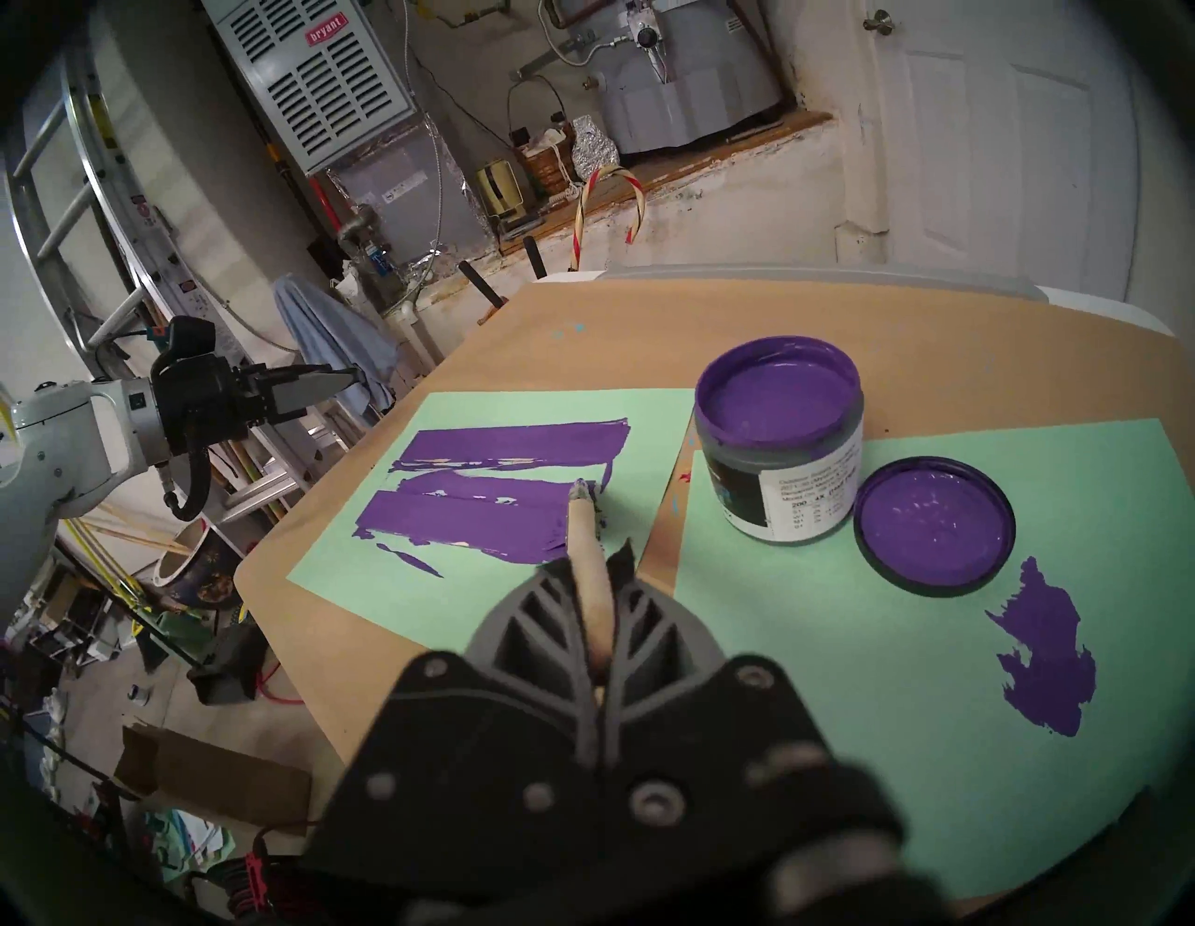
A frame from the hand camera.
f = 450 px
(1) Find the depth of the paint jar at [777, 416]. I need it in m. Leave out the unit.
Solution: 0.196
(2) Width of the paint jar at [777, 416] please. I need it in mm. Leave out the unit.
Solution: 65
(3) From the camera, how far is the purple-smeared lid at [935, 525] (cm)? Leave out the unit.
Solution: 19.2
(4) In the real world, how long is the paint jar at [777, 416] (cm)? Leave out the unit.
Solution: 9.8
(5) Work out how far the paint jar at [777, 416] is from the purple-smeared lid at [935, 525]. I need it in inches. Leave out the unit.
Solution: 3.6
